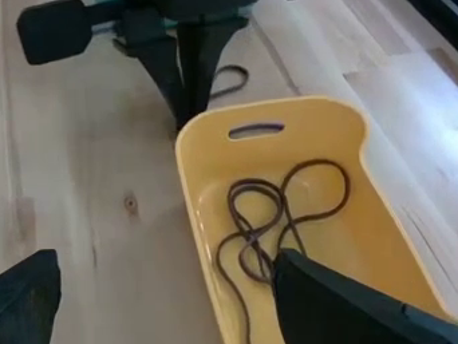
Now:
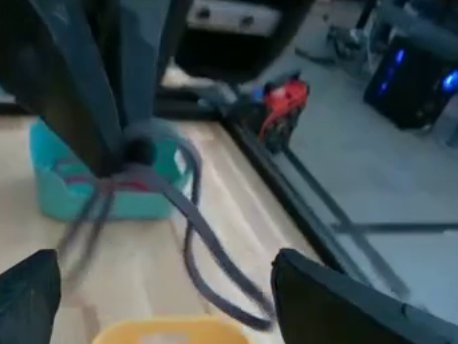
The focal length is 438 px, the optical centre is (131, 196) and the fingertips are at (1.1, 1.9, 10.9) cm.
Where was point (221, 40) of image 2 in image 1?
out of view
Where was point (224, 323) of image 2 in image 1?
[330, 100]
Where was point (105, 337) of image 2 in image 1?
[192, 129]
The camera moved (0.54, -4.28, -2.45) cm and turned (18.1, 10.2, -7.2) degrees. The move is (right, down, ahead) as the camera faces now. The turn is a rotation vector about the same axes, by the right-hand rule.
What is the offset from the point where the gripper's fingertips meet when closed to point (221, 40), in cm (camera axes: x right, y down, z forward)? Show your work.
In image 1: out of view, so can't triangulate
Depth ≈ 18.8 cm
Right of the camera = (x − centre x) × depth / focal length = (221 − 131) × 18.8 / 438 = 3.9 cm
Down from the camera = (y − centre y) × depth / focal length = (40 − 196) × 18.8 / 438 = -6.7 cm
From the fingertips = (right, down, depth) − fingertips = (3.9, -6.7, 18.8) − (1.1, 1.9, 10.9) = (2.8, -8.6, 7.9) cm
If I closed now, would that point be between the fingertips? no
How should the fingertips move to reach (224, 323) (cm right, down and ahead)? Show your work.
In image 1: (330, 100)
Lens distortion: small
With the camera's turn undone = (330, 100) rotated by (-18.1, -10.2, 7.2) degrees = (241, 261)
Parallax in y = 261 − 323 = -62 px
Pixels from centre = 261 − 196 = 65 px
Depth = (focal length × move down − pixels from centre × move ahead) / parallax = (438 × (-4.28) − 65 × (-2.45)) / (-62) = (-1874.64 − (-159.25)) / (-62) = -1715.39 / (-62) = 27.7 cm
Right of the camera = (x − centre x) × depth / focal length = (224 − 131) × 27.7 / 438 = 5.9 cm
Down from the camera = (y − centre y) × depth / focal length = (323 − 196) × 27.7 / 438 = 8.0 cm
From the fingertips = (right, down, depth) − fingertips = (5.9, 8.0, 27.7) − (1.1, 1.9, 10.9) = (4.8, 6.1, 16.8) cm
If I closed now, would that point be between the fingertips? no
